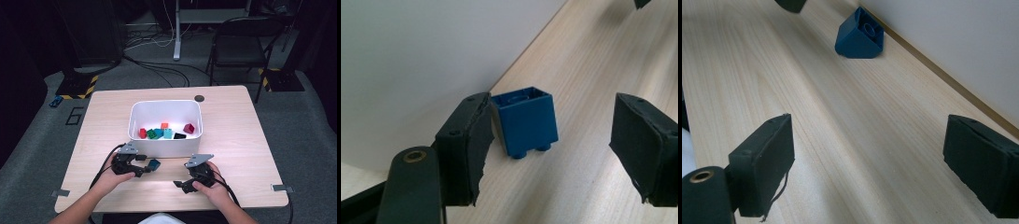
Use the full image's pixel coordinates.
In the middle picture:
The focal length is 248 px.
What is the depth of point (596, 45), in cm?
20.6
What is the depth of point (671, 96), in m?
0.19
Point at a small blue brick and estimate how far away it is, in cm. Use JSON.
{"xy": [526, 122], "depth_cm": 13.6}
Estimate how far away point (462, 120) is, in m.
0.08
